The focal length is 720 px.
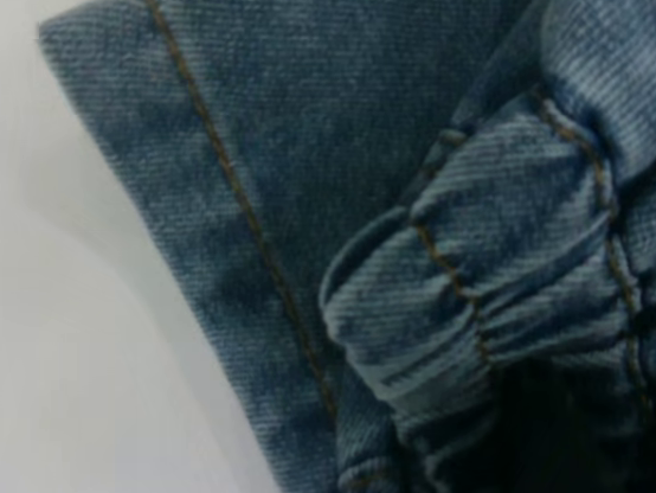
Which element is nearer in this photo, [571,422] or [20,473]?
[571,422]

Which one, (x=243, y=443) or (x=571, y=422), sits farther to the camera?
(x=243, y=443)

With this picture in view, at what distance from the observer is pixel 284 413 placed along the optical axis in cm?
12.6

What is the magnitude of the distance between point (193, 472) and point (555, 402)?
0.075m

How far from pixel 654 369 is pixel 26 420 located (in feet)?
0.374

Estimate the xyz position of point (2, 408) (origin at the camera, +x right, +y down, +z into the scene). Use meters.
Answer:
(-0.062, 0.031, 0.142)

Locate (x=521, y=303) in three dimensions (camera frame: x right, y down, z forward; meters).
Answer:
(0.030, 0.009, 0.111)

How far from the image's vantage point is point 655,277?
0.113 m

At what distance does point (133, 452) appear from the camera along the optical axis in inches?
5.67

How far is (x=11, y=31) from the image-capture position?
0.138 m

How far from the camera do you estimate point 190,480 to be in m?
0.145

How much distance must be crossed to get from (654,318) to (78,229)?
0.104 meters

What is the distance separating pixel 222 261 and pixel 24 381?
50 millimetres

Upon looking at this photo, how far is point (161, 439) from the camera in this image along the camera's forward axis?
0.144m

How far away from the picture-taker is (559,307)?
11.1 cm

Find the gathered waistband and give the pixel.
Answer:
(496, 307)

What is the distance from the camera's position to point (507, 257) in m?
0.108

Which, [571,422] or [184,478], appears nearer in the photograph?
[571,422]
